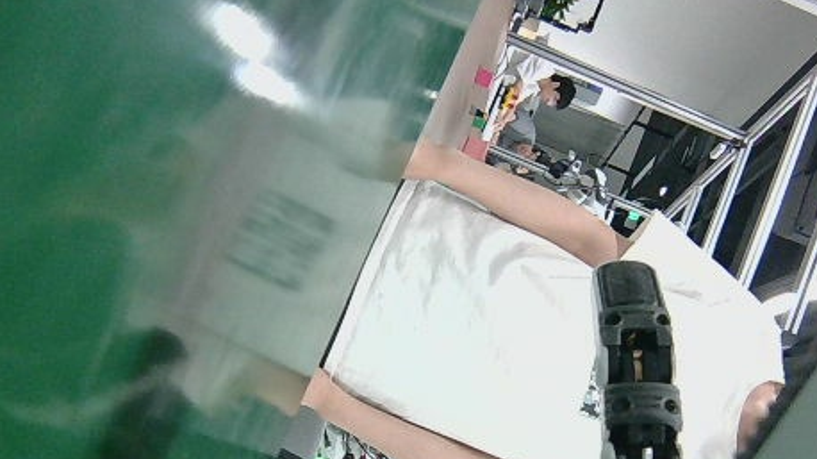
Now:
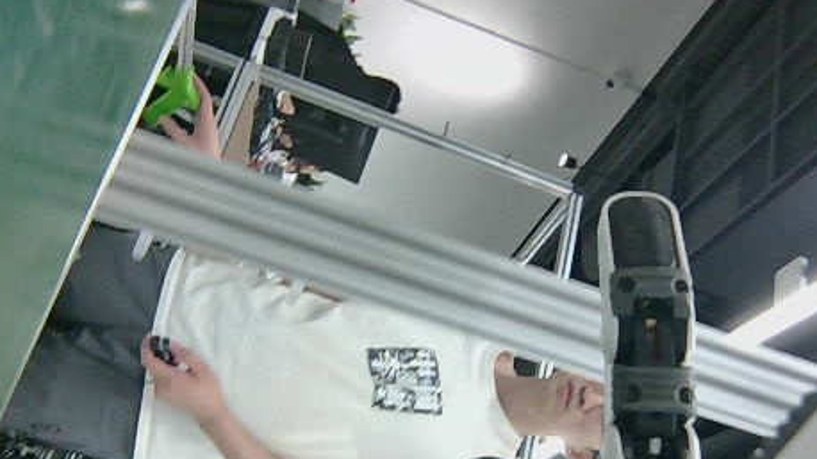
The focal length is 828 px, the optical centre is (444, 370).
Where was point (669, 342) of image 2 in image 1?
moved
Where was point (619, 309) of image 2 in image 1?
moved
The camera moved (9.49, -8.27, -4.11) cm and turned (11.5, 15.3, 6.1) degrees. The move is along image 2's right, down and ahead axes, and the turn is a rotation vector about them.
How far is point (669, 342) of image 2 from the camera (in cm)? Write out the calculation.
Same point in image 1: it moved, so can't triangulate
Estimated depth ≈ 17.7 cm
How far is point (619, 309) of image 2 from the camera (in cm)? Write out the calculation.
Same point in image 1: it moved, so can't triangulate
Estimated depth ≈ 18.0 cm
